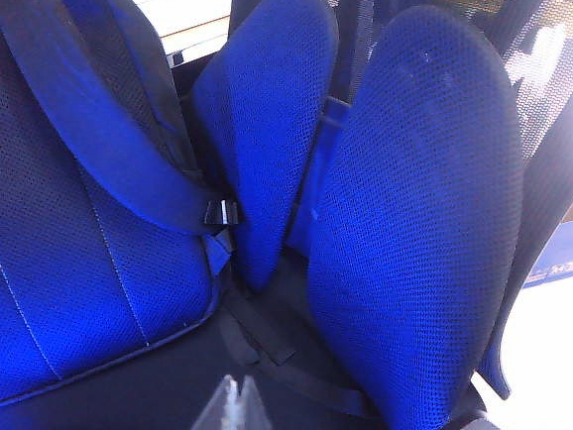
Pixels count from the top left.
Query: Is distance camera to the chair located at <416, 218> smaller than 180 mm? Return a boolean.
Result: false
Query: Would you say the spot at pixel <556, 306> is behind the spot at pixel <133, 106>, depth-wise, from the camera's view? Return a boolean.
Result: true
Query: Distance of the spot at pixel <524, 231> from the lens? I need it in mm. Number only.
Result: 308
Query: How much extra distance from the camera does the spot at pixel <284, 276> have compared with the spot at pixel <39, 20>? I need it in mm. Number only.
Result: 228
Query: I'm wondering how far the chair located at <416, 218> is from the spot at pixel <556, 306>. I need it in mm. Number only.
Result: 1213
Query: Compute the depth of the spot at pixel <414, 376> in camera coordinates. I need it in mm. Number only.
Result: 351
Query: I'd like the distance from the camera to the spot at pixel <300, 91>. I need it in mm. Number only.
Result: 394
